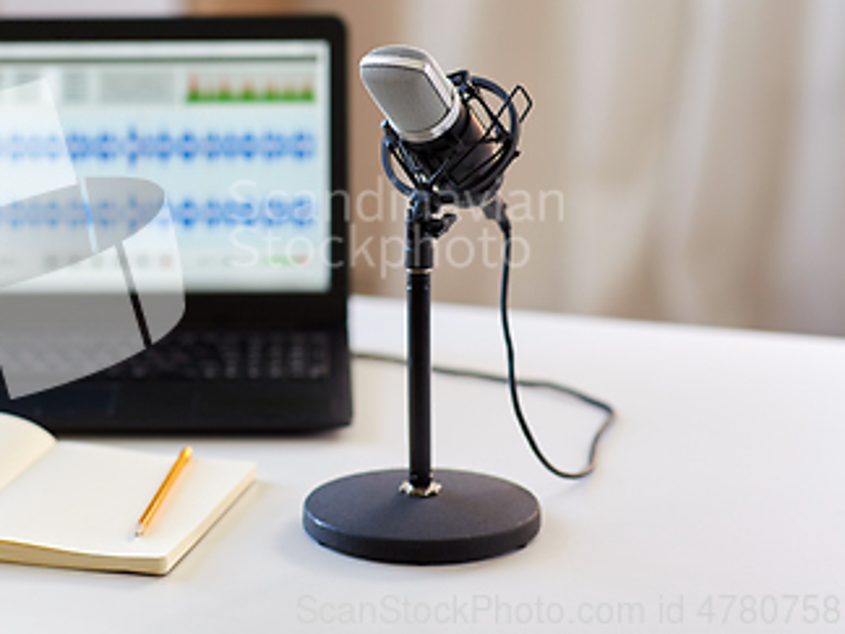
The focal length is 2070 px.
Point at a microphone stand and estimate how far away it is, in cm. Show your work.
Pixel: (418, 489)
Edges: (423, 562), (481, 82)
Apparent size = √((481 - 423)² + (562 - 82)²) = 483 px
Actual size ≈ 29.2 cm
Depth = focal length × actual size / apparent size = 2070 × 29.2 / 483 = 125.1 cm
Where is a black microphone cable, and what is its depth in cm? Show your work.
Pixel: (509, 366)
Edges: (483, 210), (577, 478)
Apparent size = √((577 - 483)² + (478 - 210)²) = 284 px
Actual size ≈ 17.7 cm
Depth = focal length × actual size / apparent size = 2070 × 17.7 / 284 = 129.0 cm
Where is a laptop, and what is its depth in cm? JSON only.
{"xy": [215, 220], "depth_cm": 159.5}
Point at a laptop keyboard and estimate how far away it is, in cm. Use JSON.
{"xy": [142, 366], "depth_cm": 151.8}
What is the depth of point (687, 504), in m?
1.294
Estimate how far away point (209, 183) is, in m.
1.596
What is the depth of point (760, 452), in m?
1.378
